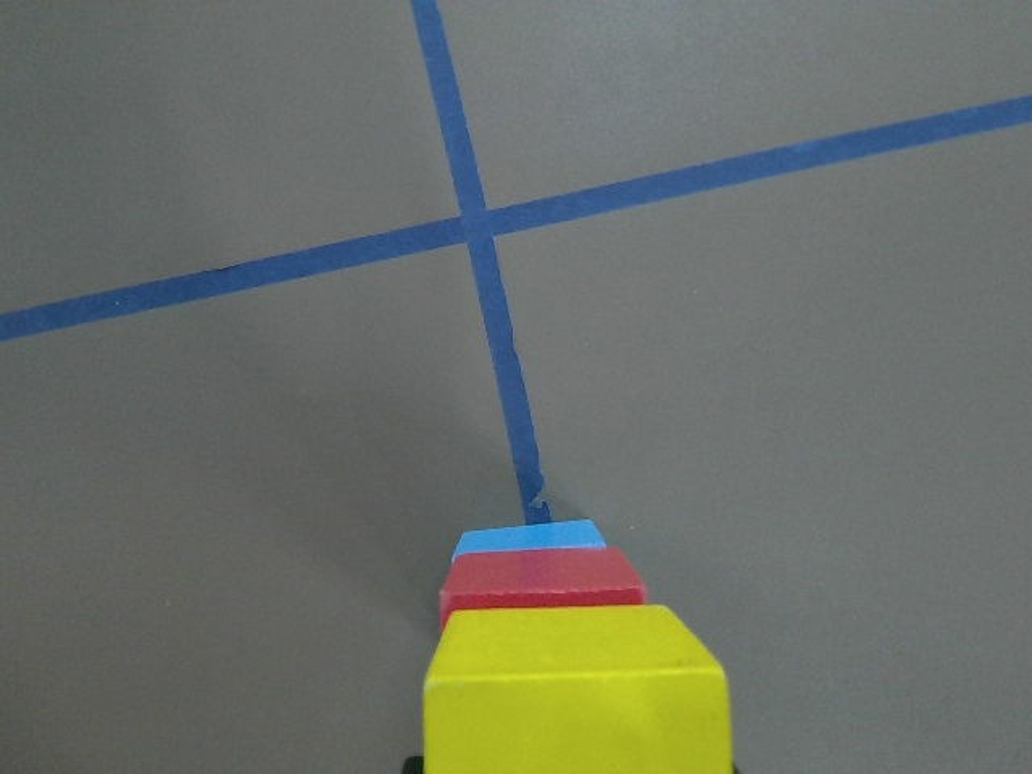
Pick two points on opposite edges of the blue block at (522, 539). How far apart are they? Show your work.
True span ≈ 4.8 cm
Edge pixels: (457, 545), (598, 533)
Span in the image = √((598 − 457)² + (545 − 533)²) = 142 px
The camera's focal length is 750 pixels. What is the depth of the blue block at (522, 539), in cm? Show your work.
Distance = focal length × true span / span in the image = 750 × 4.8 / 142 = 25.4 cm
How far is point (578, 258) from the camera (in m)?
0.279
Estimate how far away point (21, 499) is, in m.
0.277
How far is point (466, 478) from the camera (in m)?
0.278
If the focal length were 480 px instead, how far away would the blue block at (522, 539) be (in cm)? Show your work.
Distance = focal length × true span / span in the image = 480 × 4.8 / 142 = 16.2 cm
